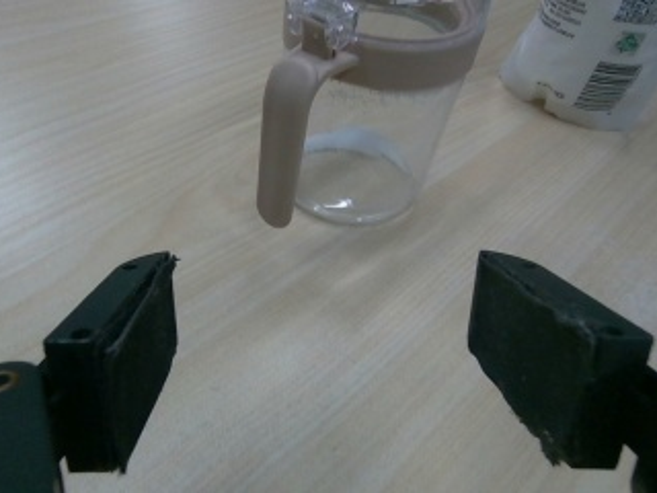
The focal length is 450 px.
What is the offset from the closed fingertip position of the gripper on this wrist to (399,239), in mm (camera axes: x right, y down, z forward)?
(35, -11, 110)

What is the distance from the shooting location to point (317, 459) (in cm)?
15.1

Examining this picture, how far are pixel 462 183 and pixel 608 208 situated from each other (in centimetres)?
8.0

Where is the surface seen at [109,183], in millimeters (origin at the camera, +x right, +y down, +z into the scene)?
(-114, -33, 223)

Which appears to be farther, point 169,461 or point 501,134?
point 501,134

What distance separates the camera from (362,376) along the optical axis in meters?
0.173

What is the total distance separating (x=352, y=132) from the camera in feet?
0.634

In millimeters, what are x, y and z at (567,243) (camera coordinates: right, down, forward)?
(121, -2, 237)

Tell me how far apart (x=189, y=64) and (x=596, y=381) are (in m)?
0.318

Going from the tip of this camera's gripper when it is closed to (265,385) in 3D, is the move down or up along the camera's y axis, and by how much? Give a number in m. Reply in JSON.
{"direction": "down", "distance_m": 0.044}

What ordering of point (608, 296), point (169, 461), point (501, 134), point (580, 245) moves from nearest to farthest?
1. point (169, 461)
2. point (608, 296)
3. point (580, 245)
4. point (501, 134)

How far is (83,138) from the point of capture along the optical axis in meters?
0.244

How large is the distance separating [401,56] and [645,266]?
0.545 feet

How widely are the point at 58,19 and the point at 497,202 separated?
1.160 ft

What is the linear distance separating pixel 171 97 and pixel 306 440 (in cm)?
22.8

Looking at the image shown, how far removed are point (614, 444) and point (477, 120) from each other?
0.869 ft

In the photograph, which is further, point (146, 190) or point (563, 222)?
point (563, 222)

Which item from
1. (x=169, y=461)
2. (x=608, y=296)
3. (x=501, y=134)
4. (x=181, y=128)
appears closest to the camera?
(x=169, y=461)

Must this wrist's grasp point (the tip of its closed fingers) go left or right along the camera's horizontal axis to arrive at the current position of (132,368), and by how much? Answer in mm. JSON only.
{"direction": "left", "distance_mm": 32}

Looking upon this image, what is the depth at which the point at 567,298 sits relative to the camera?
0.263 feet

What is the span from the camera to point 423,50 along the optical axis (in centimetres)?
16.6

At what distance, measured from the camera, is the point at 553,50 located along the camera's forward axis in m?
0.287

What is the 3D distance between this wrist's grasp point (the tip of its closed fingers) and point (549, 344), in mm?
52

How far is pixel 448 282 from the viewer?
0.689 feet

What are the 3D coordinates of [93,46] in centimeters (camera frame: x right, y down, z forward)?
(-17.4, -14.8, 31.4)

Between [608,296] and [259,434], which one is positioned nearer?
[259,434]

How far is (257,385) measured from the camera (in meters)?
0.165
